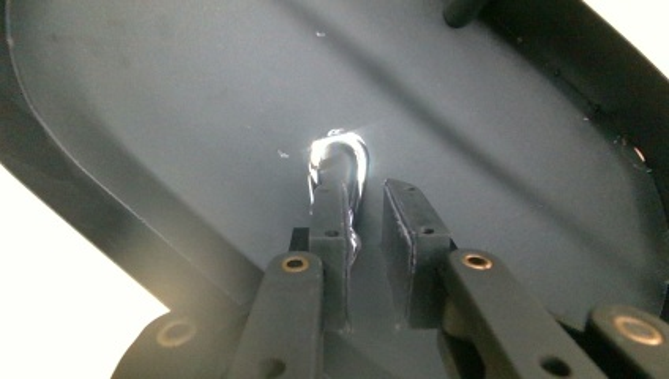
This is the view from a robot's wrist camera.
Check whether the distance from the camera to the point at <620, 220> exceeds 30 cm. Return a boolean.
false
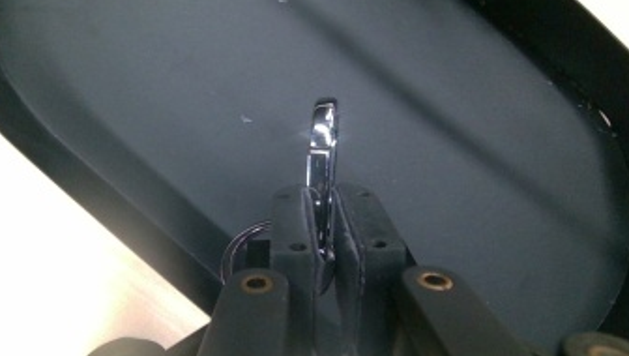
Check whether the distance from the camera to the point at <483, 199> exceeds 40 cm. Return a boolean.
false
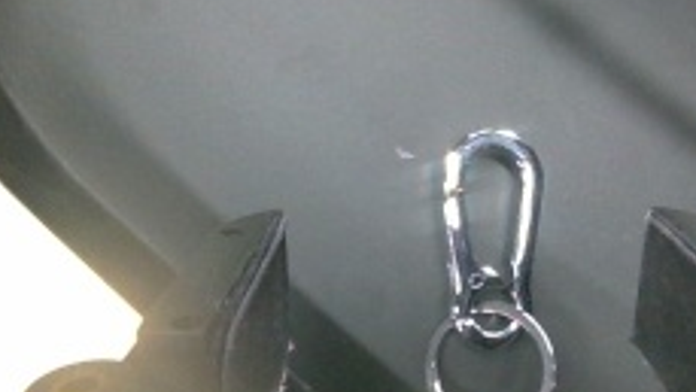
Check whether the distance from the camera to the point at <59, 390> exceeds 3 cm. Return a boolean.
true
